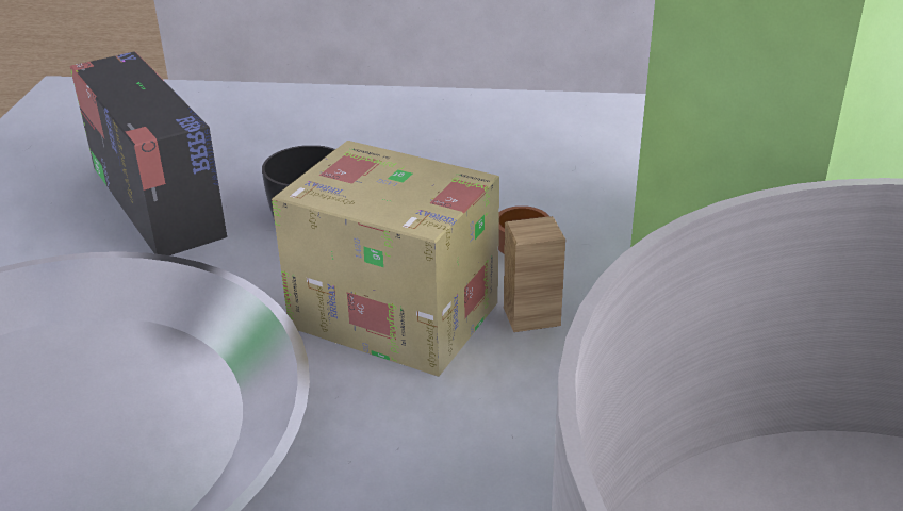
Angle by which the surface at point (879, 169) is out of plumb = 0°
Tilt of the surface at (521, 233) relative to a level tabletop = 0°
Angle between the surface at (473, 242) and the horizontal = 90°
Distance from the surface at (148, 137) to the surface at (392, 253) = 15.9 centimetres
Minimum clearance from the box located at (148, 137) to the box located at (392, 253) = 7.7 centimetres
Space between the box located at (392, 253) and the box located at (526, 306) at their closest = 0.4 centimetres
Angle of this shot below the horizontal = 34°
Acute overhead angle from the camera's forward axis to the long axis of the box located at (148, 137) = 32°
